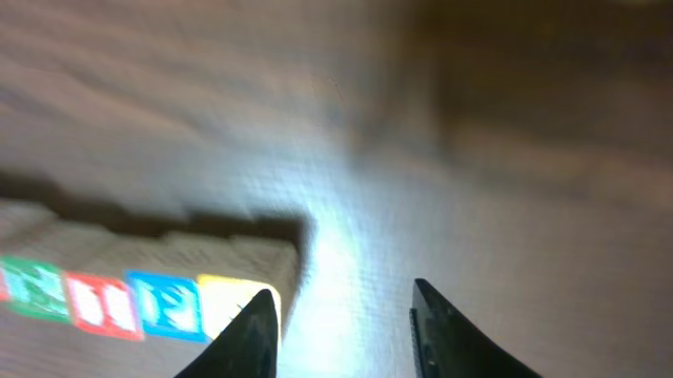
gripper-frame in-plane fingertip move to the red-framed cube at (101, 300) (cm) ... 9 left, then 3 down
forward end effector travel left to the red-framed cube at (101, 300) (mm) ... 33
